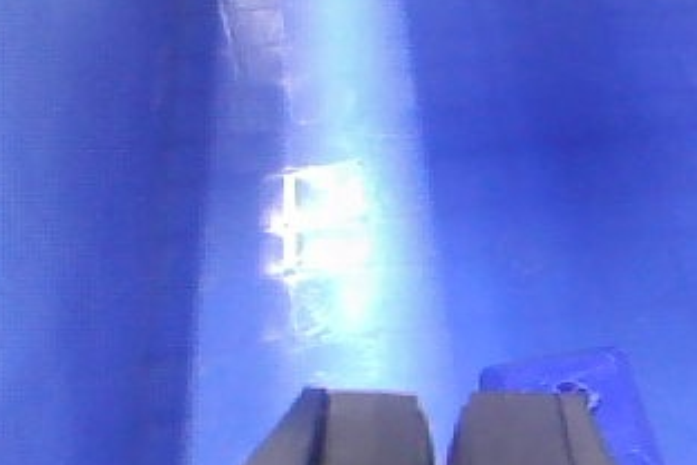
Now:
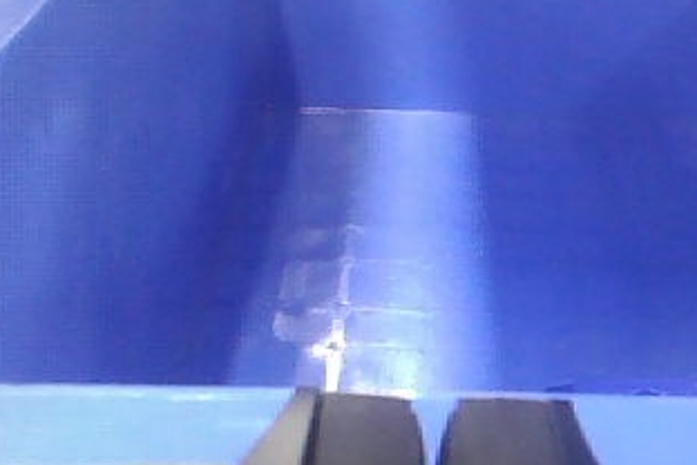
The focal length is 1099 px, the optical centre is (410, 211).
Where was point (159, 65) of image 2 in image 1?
[72, 64]
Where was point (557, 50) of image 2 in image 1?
out of view
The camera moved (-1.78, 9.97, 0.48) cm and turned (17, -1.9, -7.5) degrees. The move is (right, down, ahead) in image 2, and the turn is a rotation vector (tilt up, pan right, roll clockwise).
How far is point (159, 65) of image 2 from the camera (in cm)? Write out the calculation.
In image 1: (72, 64)
Lens distortion: small
With the camera's turn undone = (72, 64) rotated by (-17, 1.9, 7.5) degrees = (112, 351)
Shift in y = 351 - 65 = 286 px
Pixels from centre = 351 - 211 = 140 px
Depth = (focal length * move down - pixels from centre * move ahead) / shift = (1099 * 9.97 - 140 * 0.48) / 286 = (10957.03 - 67.2) / 286 = 10889.83 / 286 = 38.1 cm
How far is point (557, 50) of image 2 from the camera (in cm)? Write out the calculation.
In image 1: out of view, so can't triangulate
Depth by eye ~ 58.7 cm
